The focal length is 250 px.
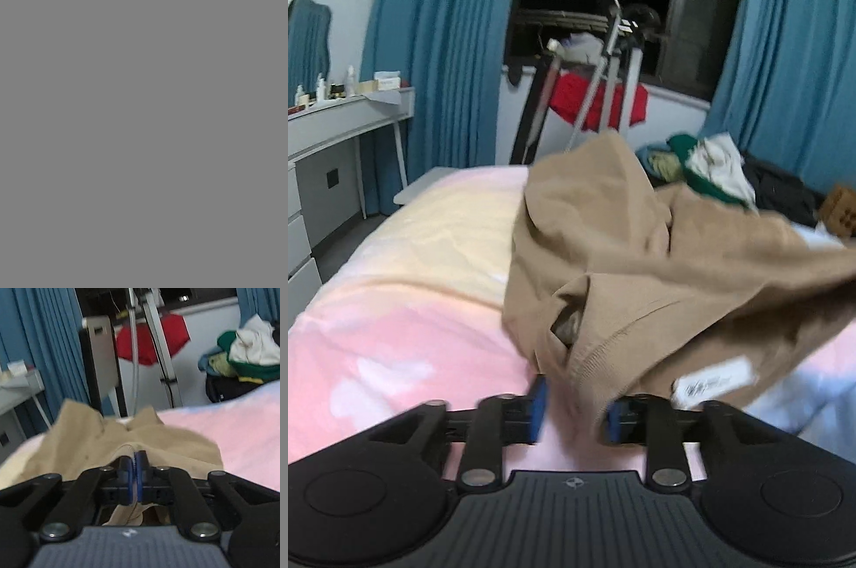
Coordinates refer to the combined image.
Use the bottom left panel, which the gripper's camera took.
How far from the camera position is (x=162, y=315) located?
1.304 m

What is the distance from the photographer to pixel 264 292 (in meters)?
1.248

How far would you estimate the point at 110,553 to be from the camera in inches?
2.04

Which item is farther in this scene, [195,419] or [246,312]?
[246,312]

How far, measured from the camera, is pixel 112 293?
1.812m

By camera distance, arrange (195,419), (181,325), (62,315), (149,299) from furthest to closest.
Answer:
(62,315), (181,325), (149,299), (195,419)

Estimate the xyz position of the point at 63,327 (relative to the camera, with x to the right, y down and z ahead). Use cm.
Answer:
(-55.5, -71.5, 165.4)

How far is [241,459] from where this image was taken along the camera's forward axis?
1.117 ft

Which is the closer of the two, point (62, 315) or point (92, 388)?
point (92, 388)

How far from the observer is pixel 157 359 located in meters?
1.319

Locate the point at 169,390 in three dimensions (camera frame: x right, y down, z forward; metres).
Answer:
(0.135, -0.169, 1.139)

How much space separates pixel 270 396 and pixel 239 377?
73.6cm

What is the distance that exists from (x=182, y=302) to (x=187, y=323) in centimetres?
15.7

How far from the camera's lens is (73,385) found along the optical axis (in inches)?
70.59

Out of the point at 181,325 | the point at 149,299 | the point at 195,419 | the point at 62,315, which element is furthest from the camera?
the point at 62,315

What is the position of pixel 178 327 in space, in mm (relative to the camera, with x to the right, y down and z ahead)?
(204, -526, 1244)

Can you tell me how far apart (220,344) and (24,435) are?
164.8 centimetres

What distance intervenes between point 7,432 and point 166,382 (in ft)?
4.421

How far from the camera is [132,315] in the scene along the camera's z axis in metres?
1.074

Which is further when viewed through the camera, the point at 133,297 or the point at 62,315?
the point at 62,315

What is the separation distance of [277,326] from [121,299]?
1.257 m

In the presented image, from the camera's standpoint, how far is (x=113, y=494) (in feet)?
0.315

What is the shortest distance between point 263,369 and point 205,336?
60.7cm
